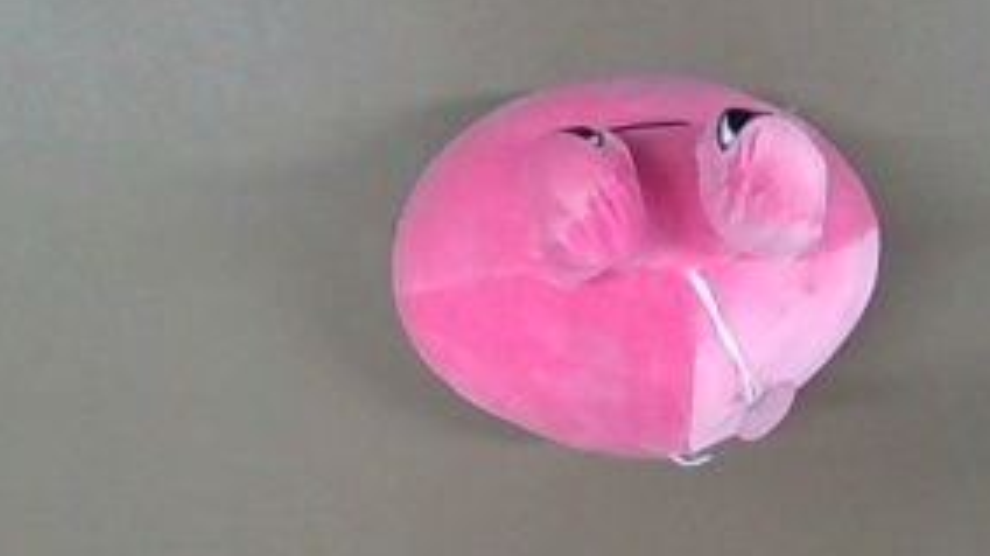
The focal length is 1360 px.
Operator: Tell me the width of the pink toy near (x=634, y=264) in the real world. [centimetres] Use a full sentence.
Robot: The width across the pink toy near (x=634, y=264) works out to 16.8 cm.
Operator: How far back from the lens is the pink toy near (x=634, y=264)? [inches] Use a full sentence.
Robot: The camera is separated from the pink toy near (x=634, y=264) by 18.2 in.
